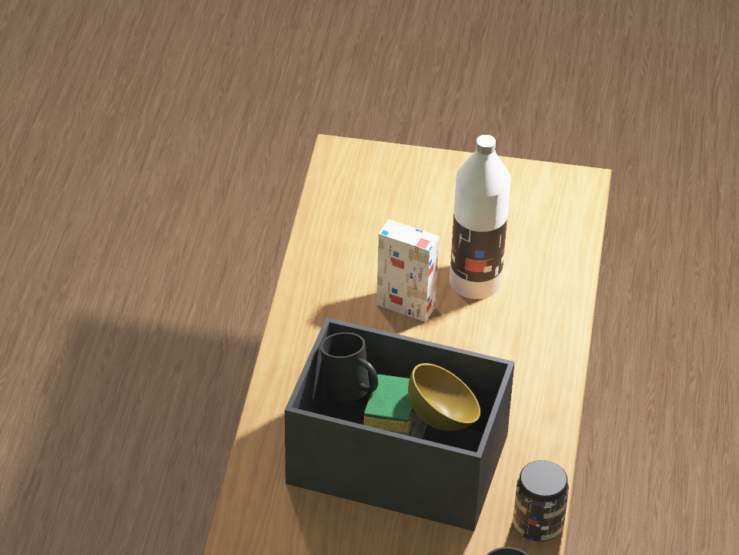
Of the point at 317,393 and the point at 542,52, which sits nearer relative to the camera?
the point at 317,393

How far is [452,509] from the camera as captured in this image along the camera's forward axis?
10.656ft

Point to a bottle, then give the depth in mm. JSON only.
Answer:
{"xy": [479, 223], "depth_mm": 3493}

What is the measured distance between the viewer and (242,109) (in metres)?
5.120

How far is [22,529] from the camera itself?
13.859ft

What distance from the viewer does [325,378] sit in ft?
10.807

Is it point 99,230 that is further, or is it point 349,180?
point 99,230

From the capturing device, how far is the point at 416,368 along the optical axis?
3248mm

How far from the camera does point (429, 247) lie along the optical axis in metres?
3.464

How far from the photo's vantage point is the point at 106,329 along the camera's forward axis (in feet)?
15.114

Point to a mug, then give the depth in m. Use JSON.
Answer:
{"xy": [346, 368], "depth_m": 3.260}

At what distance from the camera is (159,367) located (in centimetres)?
453.3

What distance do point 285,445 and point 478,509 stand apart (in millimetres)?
304

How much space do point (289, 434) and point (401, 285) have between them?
0.410m

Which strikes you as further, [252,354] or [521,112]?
[521,112]

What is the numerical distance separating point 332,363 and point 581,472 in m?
1.223

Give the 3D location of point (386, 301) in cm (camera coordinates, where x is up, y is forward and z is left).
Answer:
(-4.0, 358.5, -2.7)

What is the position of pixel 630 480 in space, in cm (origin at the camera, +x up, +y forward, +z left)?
(-40.6, 434.0, -52.2)

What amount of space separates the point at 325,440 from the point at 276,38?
2.247 metres
